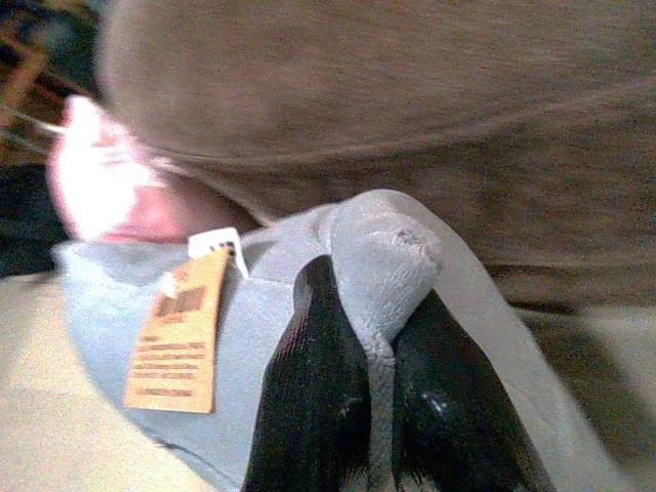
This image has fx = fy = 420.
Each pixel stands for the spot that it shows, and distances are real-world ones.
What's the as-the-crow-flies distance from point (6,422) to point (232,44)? Approx. 1.115 metres.
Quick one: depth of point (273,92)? Approx. 0.163 metres.
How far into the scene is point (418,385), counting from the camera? Approx. 0.059 metres.
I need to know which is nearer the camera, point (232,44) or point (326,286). Point (326,286).
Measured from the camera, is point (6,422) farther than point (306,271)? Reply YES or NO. YES.
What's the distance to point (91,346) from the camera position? Approx. 0.181 metres.
